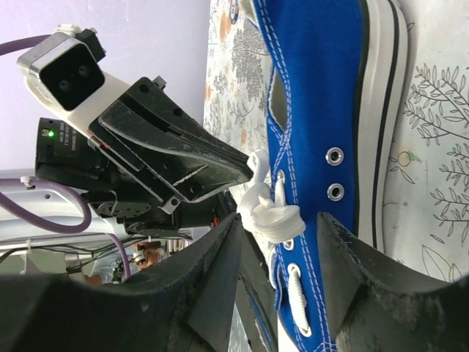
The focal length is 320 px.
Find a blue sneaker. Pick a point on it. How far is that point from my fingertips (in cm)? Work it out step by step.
Where the fingertips would meet: pixel (279, 218), depth ≈ 14.9 cm
Blue sneaker: pixel (335, 40), depth ≈ 14.1 cm
Ahead = object depth − fingertip depth = 14.1 − 14.9 = -0.8 cm
Right of the fingertips ≈ 2.5 cm
Down from the fingertips ≈ -8.0 cm
Distance = √(ahead² + right² + down²) = √((-0.8)² + 2.5² + (-8.0)²) = 8.4 cm
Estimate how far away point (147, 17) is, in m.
0.638
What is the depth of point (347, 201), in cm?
15.7
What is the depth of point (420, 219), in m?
0.155
